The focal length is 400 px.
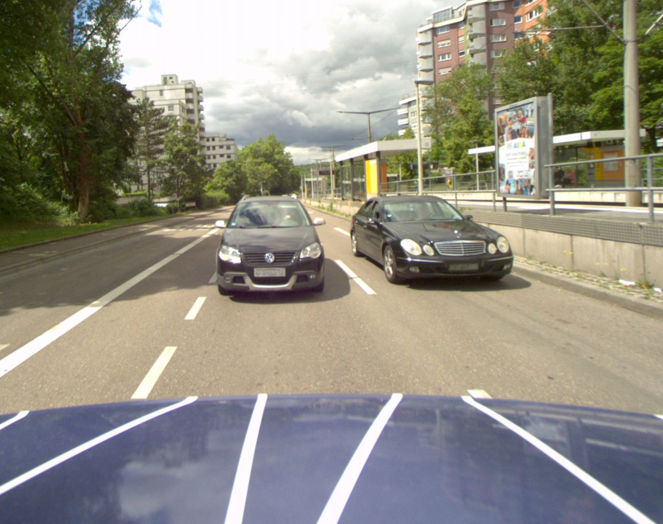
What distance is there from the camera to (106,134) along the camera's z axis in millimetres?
20656

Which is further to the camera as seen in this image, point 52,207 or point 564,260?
point 52,207

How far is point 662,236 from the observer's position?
235 inches

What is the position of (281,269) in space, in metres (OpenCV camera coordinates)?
(-0.80, 0.10, 5.97)

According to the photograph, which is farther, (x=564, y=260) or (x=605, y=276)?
(x=564, y=260)

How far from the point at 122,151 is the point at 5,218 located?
23.6ft

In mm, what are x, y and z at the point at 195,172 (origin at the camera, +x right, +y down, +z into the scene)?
(-13984, -8916, 37742)

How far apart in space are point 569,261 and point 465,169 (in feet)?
144

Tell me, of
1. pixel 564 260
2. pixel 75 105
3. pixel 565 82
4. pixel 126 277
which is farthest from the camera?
pixel 565 82

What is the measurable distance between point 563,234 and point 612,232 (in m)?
0.89

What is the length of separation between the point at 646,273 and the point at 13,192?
25150 mm

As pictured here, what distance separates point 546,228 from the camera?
7.65 m

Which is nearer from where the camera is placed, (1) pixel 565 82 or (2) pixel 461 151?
(1) pixel 565 82

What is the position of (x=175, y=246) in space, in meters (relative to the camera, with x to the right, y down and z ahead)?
(-5.37, -0.49, 12.84)

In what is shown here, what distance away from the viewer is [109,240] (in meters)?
13.7

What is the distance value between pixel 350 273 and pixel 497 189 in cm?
367

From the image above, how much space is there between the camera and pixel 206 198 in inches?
1679

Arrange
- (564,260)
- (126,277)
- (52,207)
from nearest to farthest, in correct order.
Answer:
(564,260), (126,277), (52,207)

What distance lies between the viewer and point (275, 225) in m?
8.12

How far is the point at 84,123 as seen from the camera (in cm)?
1875

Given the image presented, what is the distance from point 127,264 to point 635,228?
32.9 feet

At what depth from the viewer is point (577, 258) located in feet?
23.4

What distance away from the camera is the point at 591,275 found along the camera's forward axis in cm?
683
